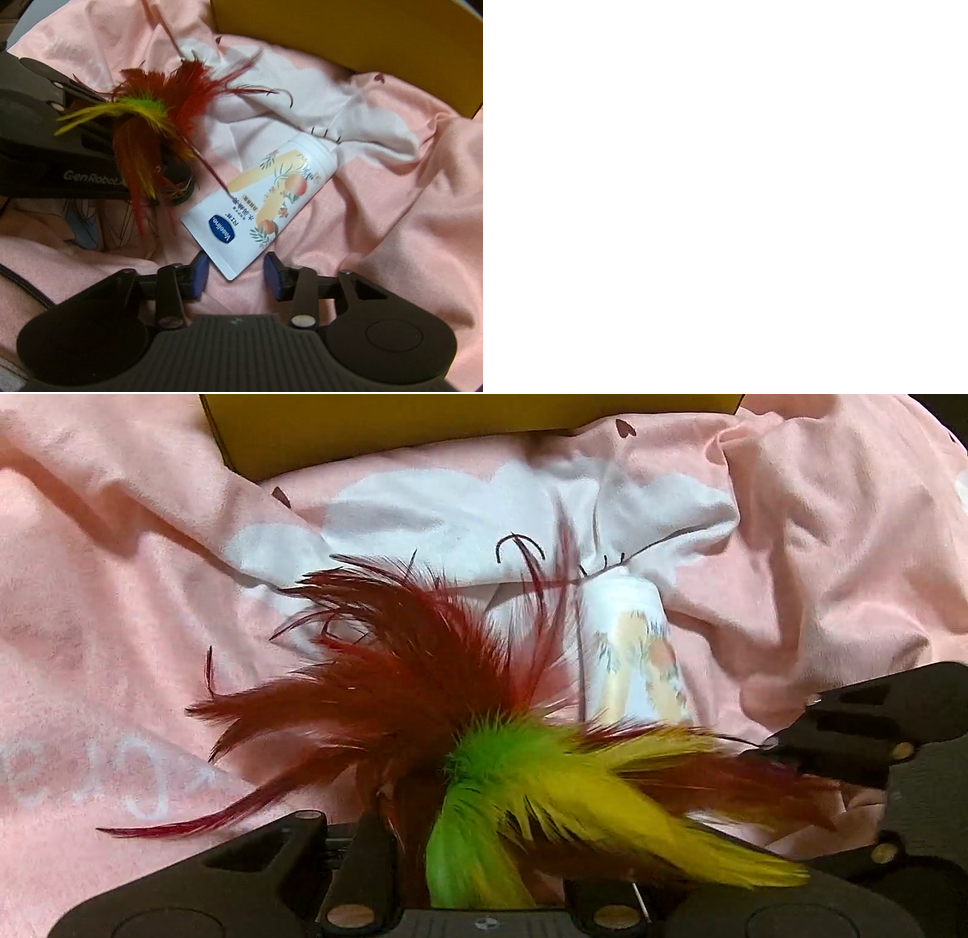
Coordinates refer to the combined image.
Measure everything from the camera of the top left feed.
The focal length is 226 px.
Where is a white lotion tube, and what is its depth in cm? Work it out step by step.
Location: (265, 205)
Opposite edges: (246, 171), (287, 224)
Span in pixels = sqrt((287 - 246)**2 + (224 - 171)**2) = 67 px
Real span ~ 4.4 cm
Depth = focal length * real span / span in pixels = 226 * 4.4 / 67 = 14.8 cm
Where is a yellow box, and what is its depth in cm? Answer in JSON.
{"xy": [362, 33], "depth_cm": 12.8}
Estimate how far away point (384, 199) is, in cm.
12.6
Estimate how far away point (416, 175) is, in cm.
12.2
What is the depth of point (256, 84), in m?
0.174
